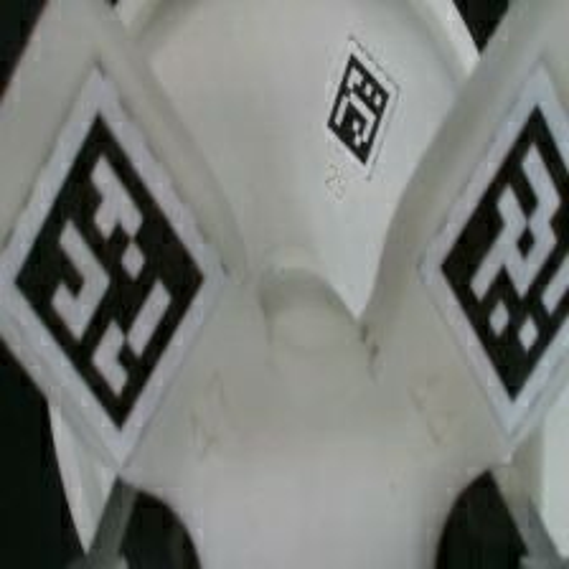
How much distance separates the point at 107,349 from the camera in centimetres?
6.1

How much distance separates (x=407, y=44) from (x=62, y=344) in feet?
0.499

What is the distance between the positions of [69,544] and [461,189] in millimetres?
195

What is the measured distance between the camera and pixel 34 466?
0.184 m

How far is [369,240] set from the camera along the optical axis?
0.179 meters

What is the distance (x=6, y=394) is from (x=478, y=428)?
0.643 ft

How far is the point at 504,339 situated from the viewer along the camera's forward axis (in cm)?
6.6

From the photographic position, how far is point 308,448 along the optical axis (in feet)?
0.227

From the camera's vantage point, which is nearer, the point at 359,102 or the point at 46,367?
the point at 46,367

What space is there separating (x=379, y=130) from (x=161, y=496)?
5.36 inches

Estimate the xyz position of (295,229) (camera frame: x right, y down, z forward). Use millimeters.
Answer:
(3, -12, 177)

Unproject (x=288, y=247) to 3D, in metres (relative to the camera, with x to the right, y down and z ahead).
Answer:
(0.000, -0.008, 0.178)

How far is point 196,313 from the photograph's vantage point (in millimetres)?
62

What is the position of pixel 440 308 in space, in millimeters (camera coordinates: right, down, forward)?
(24, 3, 64)

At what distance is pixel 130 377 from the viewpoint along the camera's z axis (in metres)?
0.063

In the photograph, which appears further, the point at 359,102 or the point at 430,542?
the point at 359,102

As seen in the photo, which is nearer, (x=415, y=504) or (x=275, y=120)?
(x=415, y=504)

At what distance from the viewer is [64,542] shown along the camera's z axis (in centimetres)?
18.7

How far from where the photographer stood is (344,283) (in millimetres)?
180

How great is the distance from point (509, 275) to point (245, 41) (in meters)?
0.131

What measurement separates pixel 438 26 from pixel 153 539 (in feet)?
0.496
